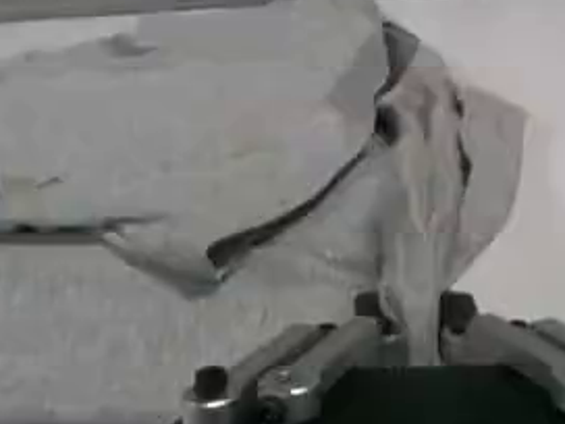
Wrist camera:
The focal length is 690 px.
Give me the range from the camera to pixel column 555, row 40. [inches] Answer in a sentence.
Along the camera's viewing axis, pixel column 555, row 40 is 17.1 in out.
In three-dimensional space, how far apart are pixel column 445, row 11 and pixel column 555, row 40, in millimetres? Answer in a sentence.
The vector from pixel column 445, row 11 to pixel column 555, row 40 has a length of 94 mm.
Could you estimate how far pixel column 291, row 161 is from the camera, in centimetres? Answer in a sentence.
Seen from the camera, pixel column 291, row 161 lies at a depth of 32.7 cm.
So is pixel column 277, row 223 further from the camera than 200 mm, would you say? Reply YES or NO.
YES
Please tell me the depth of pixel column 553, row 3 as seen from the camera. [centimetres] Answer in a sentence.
The range from the camera to pixel column 553, row 3 is 49.3 cm.
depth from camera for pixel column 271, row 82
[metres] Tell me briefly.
Pixel column 271, row 82 is at a depth of 0.404 m.
